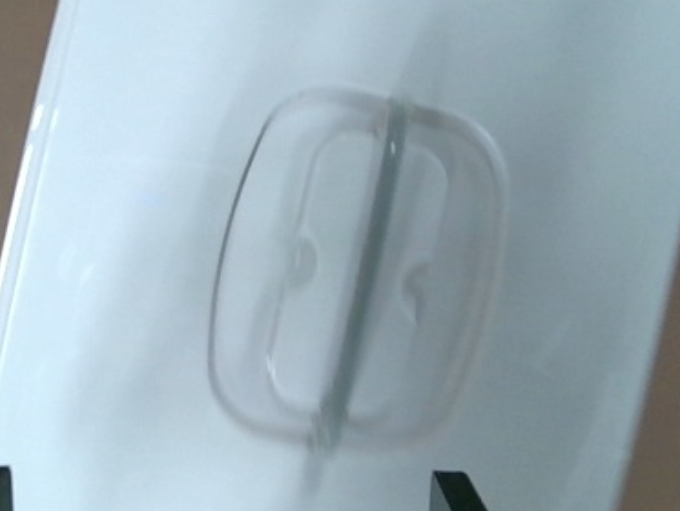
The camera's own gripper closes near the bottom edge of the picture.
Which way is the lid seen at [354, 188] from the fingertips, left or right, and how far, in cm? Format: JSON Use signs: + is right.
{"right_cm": 4.2}

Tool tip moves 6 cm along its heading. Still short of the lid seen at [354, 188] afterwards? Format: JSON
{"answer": true}

